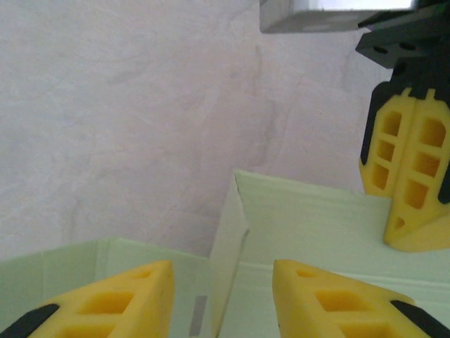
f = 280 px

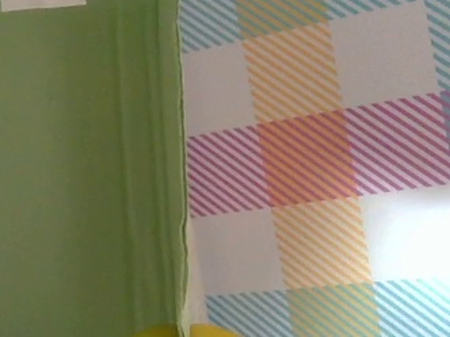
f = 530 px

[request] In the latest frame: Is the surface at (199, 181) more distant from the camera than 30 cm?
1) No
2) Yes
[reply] 2)
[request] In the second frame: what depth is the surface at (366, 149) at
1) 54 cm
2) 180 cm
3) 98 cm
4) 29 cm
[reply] 1)
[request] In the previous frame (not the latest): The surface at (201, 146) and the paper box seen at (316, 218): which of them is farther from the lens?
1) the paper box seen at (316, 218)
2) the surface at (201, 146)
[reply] 2)
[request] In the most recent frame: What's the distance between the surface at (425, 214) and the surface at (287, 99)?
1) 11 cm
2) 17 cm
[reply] 2)
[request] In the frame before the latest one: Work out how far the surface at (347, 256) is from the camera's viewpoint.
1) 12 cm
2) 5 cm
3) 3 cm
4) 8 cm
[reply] 1)
